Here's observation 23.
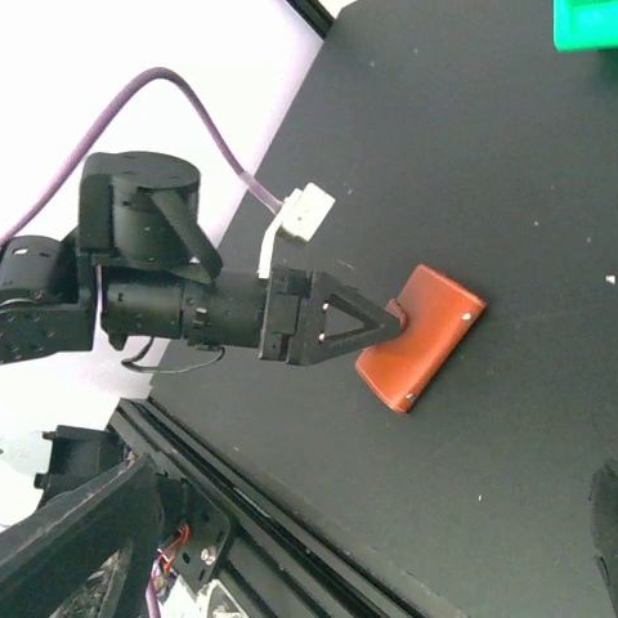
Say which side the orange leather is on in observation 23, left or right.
Right.
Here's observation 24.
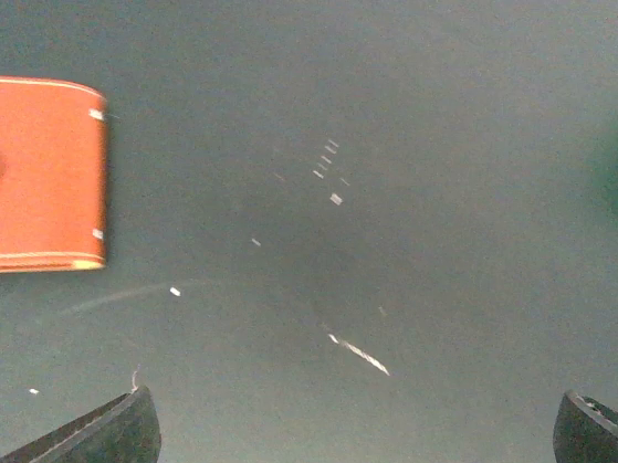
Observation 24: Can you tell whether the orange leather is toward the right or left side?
Left.
